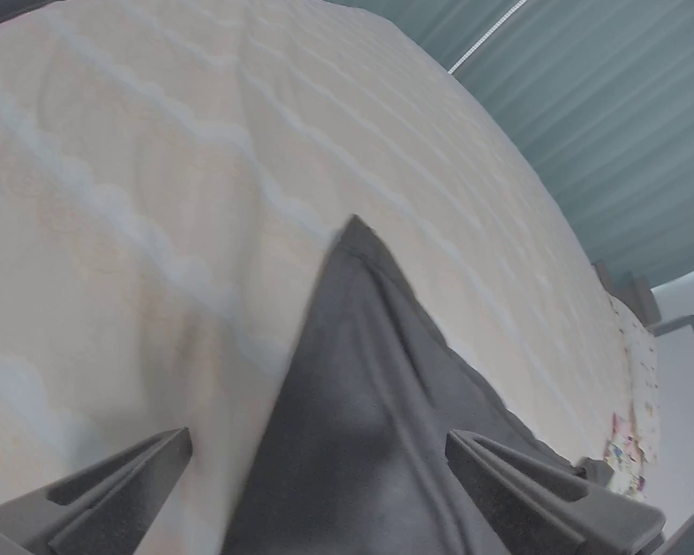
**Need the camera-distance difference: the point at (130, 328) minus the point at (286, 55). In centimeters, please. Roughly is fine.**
-15

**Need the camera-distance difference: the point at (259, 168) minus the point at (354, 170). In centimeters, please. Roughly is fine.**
-5

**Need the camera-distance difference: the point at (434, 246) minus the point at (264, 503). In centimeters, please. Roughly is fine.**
14

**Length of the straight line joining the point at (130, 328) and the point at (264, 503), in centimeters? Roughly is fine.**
8

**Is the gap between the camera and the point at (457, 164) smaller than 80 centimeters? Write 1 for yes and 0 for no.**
1

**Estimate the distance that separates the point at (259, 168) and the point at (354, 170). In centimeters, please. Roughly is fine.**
8

